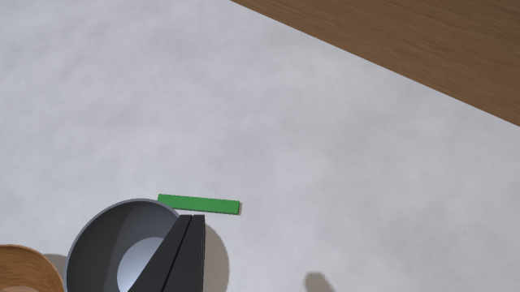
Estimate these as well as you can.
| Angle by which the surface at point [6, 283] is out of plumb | 55° |
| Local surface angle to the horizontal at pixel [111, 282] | 51° |
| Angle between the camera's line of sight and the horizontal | 62° |
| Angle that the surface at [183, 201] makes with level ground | 0° |
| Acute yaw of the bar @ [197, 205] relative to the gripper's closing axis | 8° |
